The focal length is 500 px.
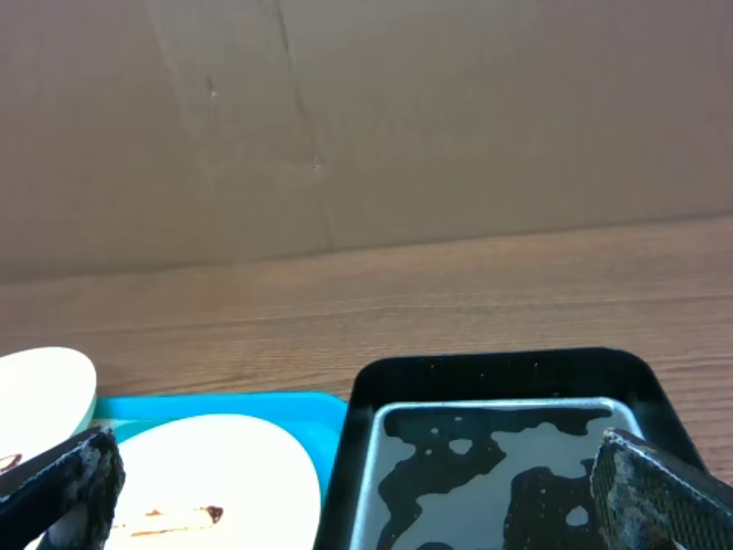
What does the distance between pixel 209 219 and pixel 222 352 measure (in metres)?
0.242

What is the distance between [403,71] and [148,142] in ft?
1.083

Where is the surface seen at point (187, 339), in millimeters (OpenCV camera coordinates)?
(-188, 68, 515)

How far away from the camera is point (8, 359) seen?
44.2 cm

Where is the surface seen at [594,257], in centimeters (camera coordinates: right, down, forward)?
(24.0, -1.9, 52.5)

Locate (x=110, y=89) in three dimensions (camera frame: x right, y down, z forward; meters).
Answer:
(-0.310, -0.225, 0.588)

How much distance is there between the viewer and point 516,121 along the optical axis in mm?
545

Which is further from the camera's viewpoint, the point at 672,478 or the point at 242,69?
the point at 242,69

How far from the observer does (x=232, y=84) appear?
56.6 centimetres

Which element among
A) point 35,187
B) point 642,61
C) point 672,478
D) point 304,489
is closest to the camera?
point 672,478

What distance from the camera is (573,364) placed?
1.073 feet

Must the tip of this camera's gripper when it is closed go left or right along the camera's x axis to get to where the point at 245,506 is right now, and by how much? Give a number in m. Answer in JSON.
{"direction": "left", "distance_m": 0.072}

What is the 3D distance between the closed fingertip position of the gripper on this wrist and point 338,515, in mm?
203

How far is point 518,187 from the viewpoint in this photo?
58.1 centimetres

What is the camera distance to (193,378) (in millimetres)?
449

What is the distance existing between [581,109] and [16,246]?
0.801 m

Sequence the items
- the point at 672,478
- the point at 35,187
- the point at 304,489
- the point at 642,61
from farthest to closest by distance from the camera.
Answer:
1. the point at 35,187
2. the point at 642,61
3. the point at 304,489
4. the point at 672,478

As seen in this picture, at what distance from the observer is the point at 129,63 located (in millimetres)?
569

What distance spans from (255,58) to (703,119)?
48.2 centimetres

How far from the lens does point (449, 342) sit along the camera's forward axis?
1.420 ft

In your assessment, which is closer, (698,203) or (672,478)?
(672,478)

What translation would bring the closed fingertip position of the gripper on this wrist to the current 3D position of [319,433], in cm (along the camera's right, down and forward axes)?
(-2.9, 7.4, 24.4)

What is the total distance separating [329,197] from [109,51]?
0.307 meters

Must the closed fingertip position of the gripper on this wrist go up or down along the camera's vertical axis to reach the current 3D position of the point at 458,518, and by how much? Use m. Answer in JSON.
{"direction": "down", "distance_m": 0.101}

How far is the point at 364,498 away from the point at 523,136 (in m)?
0.422

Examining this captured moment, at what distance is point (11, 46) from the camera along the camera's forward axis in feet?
1.897

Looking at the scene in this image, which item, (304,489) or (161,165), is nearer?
(304,489)
